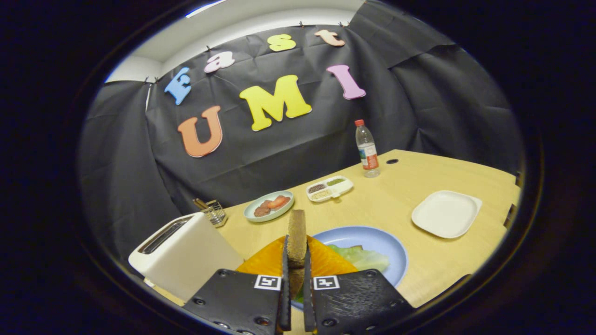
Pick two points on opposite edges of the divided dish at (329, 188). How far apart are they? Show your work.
Real size ≈ 17.0 cm
Edge pixels: (307, 197), (351, 181)
Apparent size = √((351 - 307)² + (197 - 181)²) = 47 px
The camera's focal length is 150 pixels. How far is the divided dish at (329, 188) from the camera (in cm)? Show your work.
Distance from the camera = focal length · real size / apparent size = 150 · 17.0 / 47 = 54.3 cm
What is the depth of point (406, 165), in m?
0.504
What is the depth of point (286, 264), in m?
0.085
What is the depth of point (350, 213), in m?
0.352
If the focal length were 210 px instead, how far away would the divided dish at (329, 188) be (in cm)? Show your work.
Distance from the camera = focal length · real size / apparent size = 210 · 17.0 / 47 = 76.0 cm
